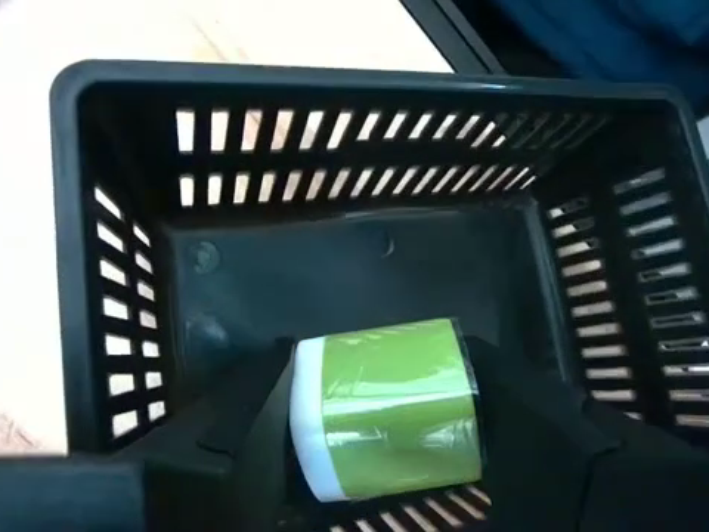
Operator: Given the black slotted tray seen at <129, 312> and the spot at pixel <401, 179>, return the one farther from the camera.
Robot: The spot at pixel <401, 179> is the more distant one.
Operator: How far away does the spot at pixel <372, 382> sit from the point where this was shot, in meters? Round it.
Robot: Estimated at 0.09 m.
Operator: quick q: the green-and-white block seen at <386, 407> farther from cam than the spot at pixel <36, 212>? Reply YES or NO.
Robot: NO.
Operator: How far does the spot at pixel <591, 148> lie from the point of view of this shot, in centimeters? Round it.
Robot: Estimated at 15 cm.
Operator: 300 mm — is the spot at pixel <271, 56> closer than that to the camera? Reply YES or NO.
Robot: YES.
